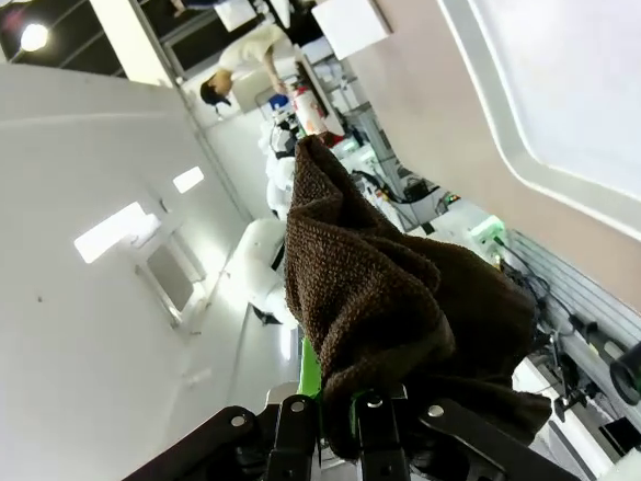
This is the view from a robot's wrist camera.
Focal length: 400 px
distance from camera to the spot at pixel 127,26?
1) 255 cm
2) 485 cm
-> 2
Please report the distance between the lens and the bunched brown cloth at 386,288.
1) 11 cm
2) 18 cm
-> 1
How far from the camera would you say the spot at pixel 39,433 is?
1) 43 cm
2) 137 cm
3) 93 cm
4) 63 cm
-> 2
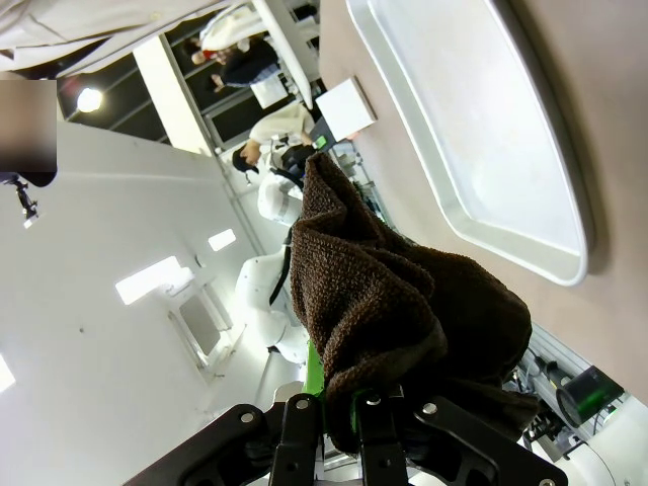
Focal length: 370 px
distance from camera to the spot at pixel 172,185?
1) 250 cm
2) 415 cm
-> 2
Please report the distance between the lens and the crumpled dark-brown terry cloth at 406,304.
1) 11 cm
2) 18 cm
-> 1
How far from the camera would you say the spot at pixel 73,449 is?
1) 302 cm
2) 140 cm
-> 2
